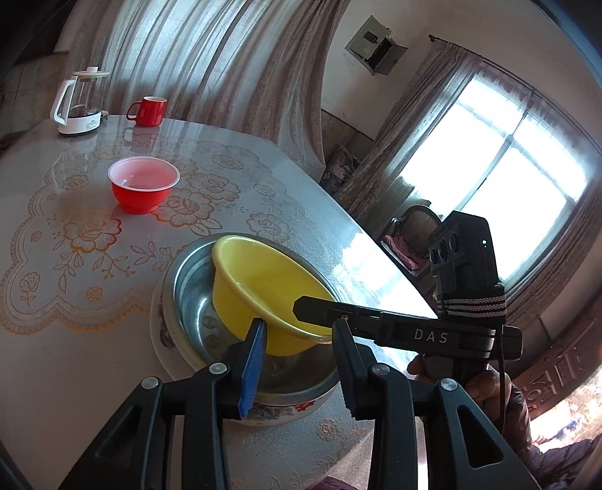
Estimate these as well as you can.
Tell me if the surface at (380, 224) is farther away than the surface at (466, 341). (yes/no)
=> yes
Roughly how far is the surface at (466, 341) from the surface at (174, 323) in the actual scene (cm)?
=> about 18.9 cm
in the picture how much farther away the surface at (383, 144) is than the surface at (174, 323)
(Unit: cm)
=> about 196.4 cm
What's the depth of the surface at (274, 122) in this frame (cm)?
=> about 156.6 cm
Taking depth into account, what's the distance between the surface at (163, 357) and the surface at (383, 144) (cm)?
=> about 257.1 cm
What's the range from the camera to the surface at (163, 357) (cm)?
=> about 14.1 cm
